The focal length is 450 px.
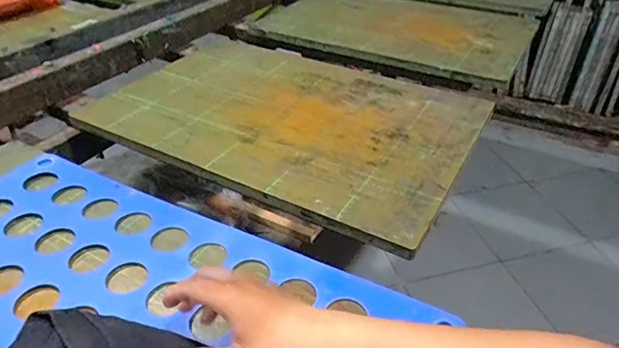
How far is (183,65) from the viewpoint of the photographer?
2.976 ft

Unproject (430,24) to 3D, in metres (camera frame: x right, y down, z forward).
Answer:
(0.281, -0.349, 1.052)

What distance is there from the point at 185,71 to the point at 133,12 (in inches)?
11.31

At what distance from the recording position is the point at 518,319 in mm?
1758

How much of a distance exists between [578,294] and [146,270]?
69.68 inches

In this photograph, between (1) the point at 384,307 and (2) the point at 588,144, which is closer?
(1) the point at 384,307

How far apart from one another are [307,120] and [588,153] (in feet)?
6.074

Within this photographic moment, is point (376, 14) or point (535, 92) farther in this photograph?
point (535, 92)

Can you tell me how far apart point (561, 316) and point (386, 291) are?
1655mm

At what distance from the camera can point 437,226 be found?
6.256 feet

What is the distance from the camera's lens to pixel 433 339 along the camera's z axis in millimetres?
306

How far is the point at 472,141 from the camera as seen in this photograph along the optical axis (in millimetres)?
657

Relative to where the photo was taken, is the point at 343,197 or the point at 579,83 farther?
the point at 579,83

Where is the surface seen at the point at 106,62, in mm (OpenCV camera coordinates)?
(-391, -214, 870)

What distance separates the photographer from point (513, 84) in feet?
8.203

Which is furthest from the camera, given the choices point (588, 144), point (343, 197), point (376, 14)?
point (588, 144)

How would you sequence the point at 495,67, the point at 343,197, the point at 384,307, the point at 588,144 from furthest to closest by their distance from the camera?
the point at 588,144 > the point at 495,67 > the point at 343,197 > the point at 384,307

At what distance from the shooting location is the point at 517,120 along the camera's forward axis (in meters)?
2.198

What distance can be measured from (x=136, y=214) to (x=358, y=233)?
264 millimetres

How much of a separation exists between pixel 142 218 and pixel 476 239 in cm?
161.4

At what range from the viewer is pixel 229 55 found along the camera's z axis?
3.078 feet

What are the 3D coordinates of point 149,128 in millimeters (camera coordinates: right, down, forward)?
(-244, -69, 690)

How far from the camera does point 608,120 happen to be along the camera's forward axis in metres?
2.083
